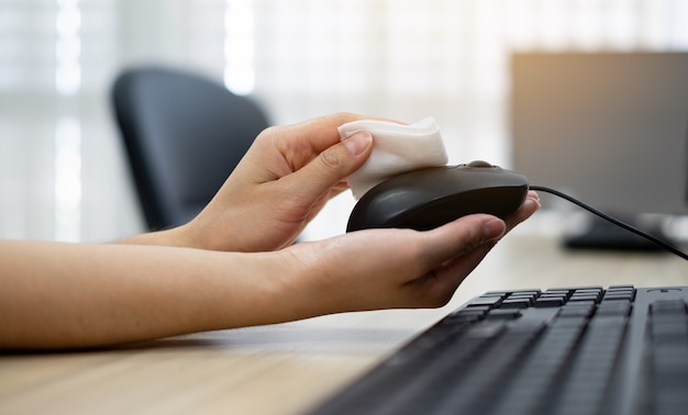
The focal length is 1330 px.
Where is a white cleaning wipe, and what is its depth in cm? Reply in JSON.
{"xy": [395, 150], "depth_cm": 83.0}
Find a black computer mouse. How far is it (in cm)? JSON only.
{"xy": [439, 198], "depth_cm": 78.6}
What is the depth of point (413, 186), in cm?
80.3
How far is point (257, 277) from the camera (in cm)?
75.0
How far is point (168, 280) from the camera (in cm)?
74.1
